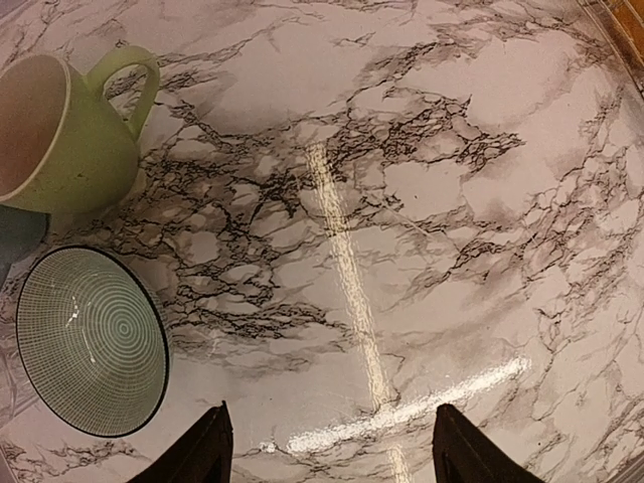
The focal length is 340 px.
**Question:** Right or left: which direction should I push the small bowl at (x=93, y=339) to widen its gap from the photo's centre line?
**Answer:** left

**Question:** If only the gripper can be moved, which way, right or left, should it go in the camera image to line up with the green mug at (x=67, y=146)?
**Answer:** left

